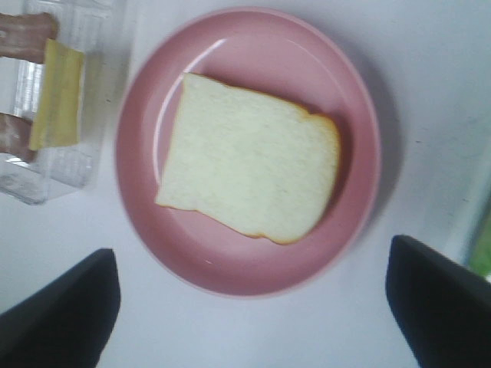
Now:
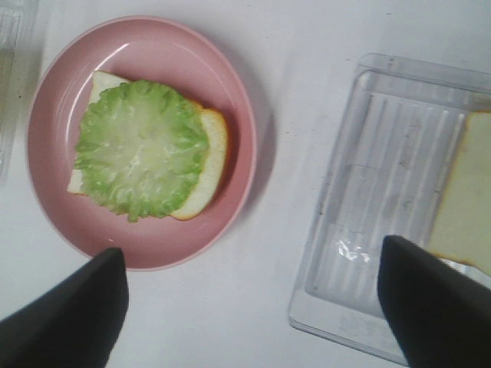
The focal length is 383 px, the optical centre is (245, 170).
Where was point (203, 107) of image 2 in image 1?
[310, 112]
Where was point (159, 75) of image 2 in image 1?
[256, 74]
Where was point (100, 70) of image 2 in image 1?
[191, 71]
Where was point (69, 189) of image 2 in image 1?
[157, 201]
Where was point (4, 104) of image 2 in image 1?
[93, 109]
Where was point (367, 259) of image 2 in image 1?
out of view
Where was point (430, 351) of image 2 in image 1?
on the gripper
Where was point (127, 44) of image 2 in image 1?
[222, 40]
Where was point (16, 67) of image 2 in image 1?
[105, 69]
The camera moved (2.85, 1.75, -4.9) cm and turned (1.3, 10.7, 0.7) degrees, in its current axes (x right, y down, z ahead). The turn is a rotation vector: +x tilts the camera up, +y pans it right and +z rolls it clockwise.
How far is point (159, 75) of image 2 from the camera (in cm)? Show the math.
Match in image 1: (256, 74)
Lens distortion: small
With the camera's turn undone = (256, 74) rotated by (-1.3, -10.7, -0.7) degrees = (183, 82)
Disparity in x = 183 - 159 = 24 px
Pixels from centre = 183 - 245 = -62 px
Depth = (focal length · move right - pixels from centre · move ahead) / disparity = (383 · 2.85 - (-62) · (-4.9)) / 24 = (1091.55 - 303.8) / 24 = 787.75 / 24 = 32.8 cm
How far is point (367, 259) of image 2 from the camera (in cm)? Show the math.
Match in image 1: out of view, so can't triangulate
Estimated depth ≈ 30.9 cm
